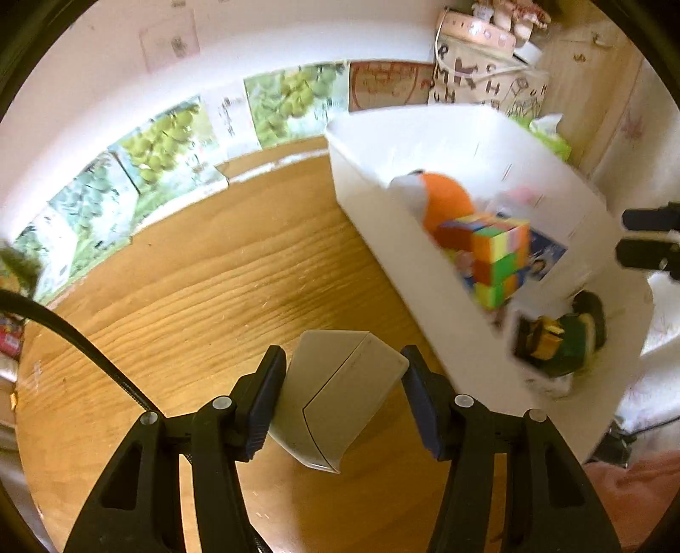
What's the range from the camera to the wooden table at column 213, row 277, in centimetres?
22.8 cm
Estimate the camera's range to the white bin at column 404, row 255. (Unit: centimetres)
16.9 cm
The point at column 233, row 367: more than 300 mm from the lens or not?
Nope
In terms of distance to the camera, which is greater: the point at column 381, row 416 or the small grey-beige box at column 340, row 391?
The point at column 381, row 416
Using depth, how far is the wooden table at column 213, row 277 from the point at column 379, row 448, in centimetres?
20.6 cm
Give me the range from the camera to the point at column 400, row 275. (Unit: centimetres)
19.1 cm
